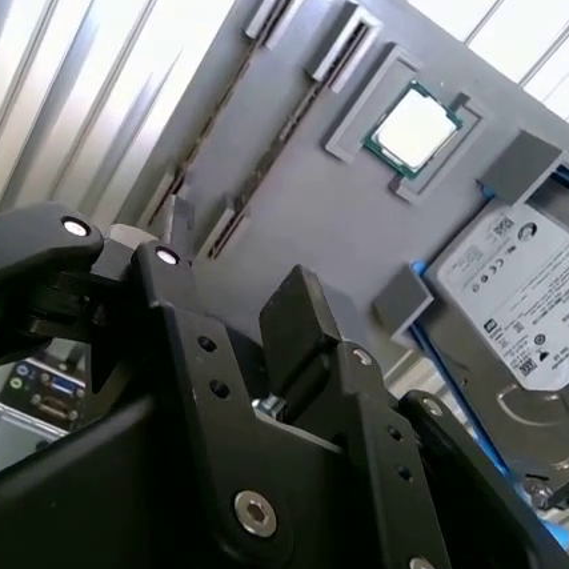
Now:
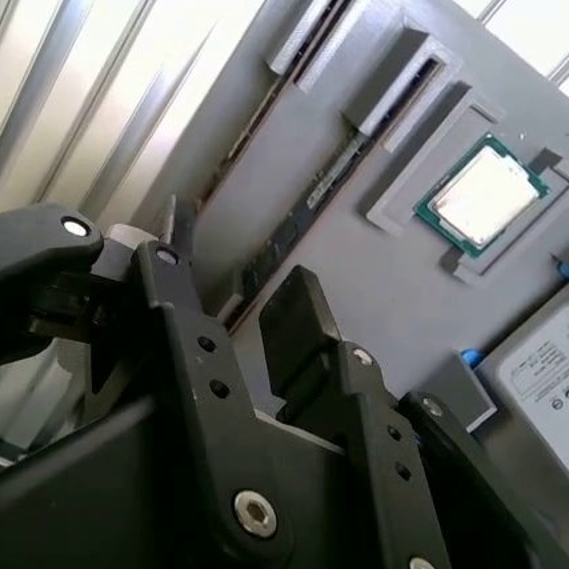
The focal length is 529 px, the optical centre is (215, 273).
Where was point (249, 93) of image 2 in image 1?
[233, 53]
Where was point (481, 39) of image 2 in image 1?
[401, 8]
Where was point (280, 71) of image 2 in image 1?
[253, 35]
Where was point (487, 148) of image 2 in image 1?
[412, 91]
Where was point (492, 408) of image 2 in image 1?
[429, 297]
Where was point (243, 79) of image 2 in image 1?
[228, 43]
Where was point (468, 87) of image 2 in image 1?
[394, 44]
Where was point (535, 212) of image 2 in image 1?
[455, 141]
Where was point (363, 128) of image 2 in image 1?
[315, 76]
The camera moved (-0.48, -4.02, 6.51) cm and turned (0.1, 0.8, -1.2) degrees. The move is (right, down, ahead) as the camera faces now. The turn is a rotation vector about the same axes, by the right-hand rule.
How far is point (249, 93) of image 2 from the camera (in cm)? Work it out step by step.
In image 1: (233, 53)
Lens distortion: small
Without the rotation = (233, 53) rotated by (-0.1, -0.8, 1.2) degrees = (230, 55)
Disparity in y = 55 - 93 = -38 px
Pixels from centre = 55 - 273 = -218 px
Depth = (focal length * move down - pixels from centre * move ahead) / disparity = (529 * (-4.02) - (-218) * 6.51) / (-38) = (-2126.58 - (-1419.18)) / (-38) = -707.4 / (-38) = 18.6 cm
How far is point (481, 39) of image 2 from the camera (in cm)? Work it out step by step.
In image 1: (401, 8)
Lens distortion: small
Without the rotation = (401, 8) rotated by (-0.1, -0.8, 1.2) degrees = (398, 14)
Disparity in x = 398 - 481 = -83 px
Pixels from centre = 398 - 215 = 183 px
Depth = (focal length * move right - pixels from centre * move ahead) / disparity = (529 * (-0.48) - 183 * 6.51) / (-83) = (-253.92 - 1191.33) / (-83) = -1445.25 / (-83) = 17.4 cm
